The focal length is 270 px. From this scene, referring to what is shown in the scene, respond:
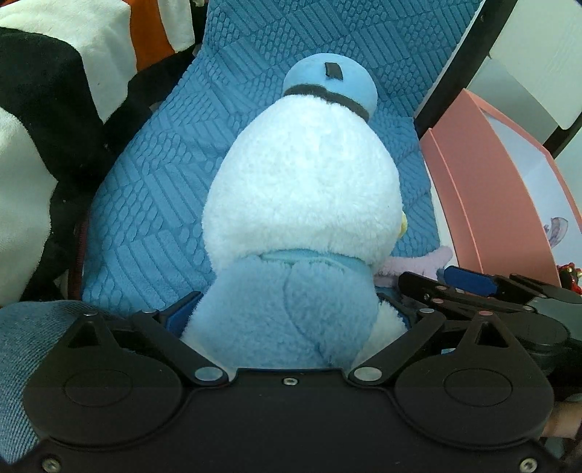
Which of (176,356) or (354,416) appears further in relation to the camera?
(176,356)

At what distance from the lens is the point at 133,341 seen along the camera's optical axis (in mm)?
78

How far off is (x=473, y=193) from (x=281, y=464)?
34.3 cm

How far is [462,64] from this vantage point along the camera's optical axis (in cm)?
26.7

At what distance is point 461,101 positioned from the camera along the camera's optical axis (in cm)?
28.7

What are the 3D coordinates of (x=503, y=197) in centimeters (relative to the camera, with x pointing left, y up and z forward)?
(-23.9, 4.1, 22.9)

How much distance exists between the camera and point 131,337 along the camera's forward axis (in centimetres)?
7.8

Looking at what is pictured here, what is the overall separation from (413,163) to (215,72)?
0.942 feet

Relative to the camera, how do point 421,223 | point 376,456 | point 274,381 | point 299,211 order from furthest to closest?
point 421,223, point 299,211, point 274,381, point 376,456

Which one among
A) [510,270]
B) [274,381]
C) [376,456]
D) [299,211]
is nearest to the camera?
[376,456]

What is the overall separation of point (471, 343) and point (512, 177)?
0.856 ft

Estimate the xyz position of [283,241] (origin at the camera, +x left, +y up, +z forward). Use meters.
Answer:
(0.002, -0.003, 0.112)

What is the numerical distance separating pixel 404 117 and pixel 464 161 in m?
0.125

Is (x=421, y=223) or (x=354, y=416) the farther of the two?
(x=421, y=223)

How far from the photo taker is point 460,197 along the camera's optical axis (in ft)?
0.967

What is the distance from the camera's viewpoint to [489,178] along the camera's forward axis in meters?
0.250

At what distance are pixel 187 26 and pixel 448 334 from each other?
0.398 metres

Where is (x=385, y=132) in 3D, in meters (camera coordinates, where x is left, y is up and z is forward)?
(-0.134, 0.140, 0.340)

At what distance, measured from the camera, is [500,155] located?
0.232 metres

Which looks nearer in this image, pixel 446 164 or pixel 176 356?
pixel 176 356

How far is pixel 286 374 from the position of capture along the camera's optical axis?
64 mm

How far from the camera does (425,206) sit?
297mm
